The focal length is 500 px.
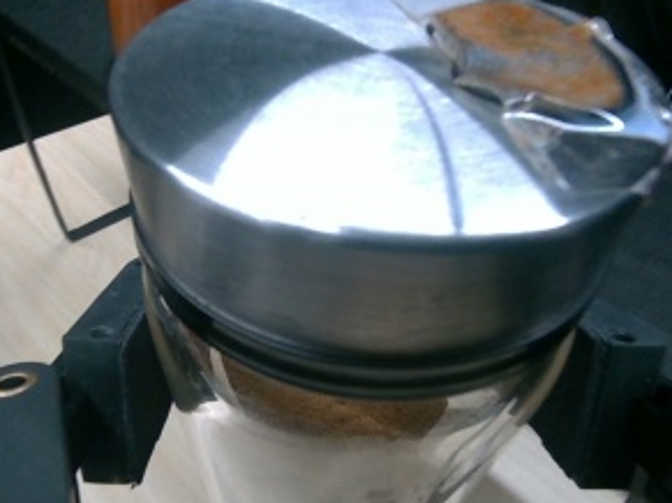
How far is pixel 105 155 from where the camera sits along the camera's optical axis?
0.568 meters

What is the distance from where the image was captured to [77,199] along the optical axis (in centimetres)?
50.1

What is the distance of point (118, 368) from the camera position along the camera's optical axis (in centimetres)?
6.7

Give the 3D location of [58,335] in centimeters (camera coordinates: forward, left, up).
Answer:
(37.8, 22.0, -6.7)

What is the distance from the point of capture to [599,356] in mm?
74

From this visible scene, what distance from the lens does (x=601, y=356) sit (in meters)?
0.074

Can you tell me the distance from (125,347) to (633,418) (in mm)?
72

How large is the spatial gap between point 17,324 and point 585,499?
43.0 centimetres

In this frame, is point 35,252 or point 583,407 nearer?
point 583,407

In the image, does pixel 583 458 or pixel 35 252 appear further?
pixel 35 252

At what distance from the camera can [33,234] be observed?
18.25 inches

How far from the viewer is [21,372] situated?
63 mm

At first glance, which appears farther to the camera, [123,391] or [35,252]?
[35,252]

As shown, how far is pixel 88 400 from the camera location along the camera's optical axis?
67 mm

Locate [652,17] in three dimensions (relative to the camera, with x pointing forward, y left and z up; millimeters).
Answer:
(1874, -1111, 829)

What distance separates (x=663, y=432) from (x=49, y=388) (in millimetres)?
80

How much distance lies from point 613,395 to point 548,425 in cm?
1.3

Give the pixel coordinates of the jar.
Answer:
(377, 204)
